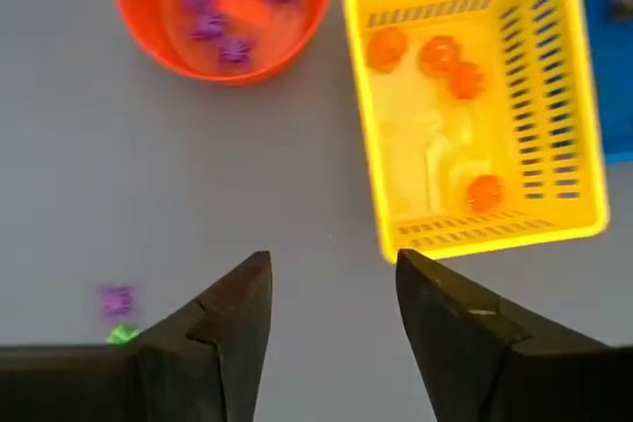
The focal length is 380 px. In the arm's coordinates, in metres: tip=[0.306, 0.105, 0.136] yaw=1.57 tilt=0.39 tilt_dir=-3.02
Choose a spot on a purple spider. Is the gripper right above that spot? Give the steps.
Purple spider: pixel (235, 48)
Where the gripper would land: (323, 246)
Offset right in the picture ≈ -0.056 m
Offset up in the picture ≈ 0.124 m
Picture right, in the arm's axes = (cos(yaw), sin(yaw)) = (cos(1.57), sin(1.57)) = (0.001, 1.000)
Picture up, in the arm's axes = (-sin(yaw), cos(yaw)) = (-1.000, 0.001)
Move = offset right * picture right + offset up * picture up = -0.056 * (0.001, 1.000) + 0.124 * (-1.000, 0.001) = (-0.124, -0.056) m
Target = tip + move = (0.306, 0.105) + (-0.124, -0.056) = (0.182, 0.049) m
Length of the move = sqrt((-0.124)^2 + (-0.056)^2) = 0.136 m
Lined up (within 0.02 m)? 0.136 >= 0.02, so no
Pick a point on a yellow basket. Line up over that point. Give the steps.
Yellow basket: pixel (518, 135)
Where the gripper would land: (323, 246)
Offset right in the picture ≈ 0.119 m
Offset up in the picture ≈ 0.069 m
Picture right, in the arm's axes = (cos(yaw), sin(yaw)) = (cos(1.57), sin(1.57)) = (0.001, 1.000)
Picture up, in the arm's axes = (-sin(yaw), cos(yaw)) = (-1.000, 0.001)
Move = offset right * picture right + offset up * picture up = 0.119 * (0.001, 1.000) + 0.069 * (-1.000, 0.001) = (-0.069, 0.119) m
Target = tip + move = (0.306, 0.105) + (-0.069, 0.119) = (0.237, 0.224) m
Length of the move = sqrt((-0.069)^2 + 0.119^2) = 0.138 m
Lined up already (within 0.02 m)? 0.138 >= 0.02, so no
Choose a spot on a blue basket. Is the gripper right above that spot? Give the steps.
Blue basket: pixel (631, 45)
Where the gripper would land: (323, 246)
Offset right in the picture ≈ 0.194 m
Offset up in the picture ≈ 0.128 m
Picture right, in the arm's axes = (cos(yaw), sin(yaw)) = (cos(1.57), sin(1.57)) = (0.001, 1.000)
Picture up, in the arm's axes = (-sin(yaw), cos(yaw)) = (-1.000, 0.001)
Move = offset right * picture right + offset up * picture up = 0.194 * (0.001, 1.000) + 0.128 * (-1.000, 0.001) = (-0.128, 0.194) m
Target = tip + move = (0.306, 0.105) + (-0.128, 0.194) = (0.178, 0.299) m
Length of the move = sqrt((-0.128)^2 + 0.194^2) = 0.232 m
Lined up (within 0.02 m)? 0.232 >= 0.02, so no
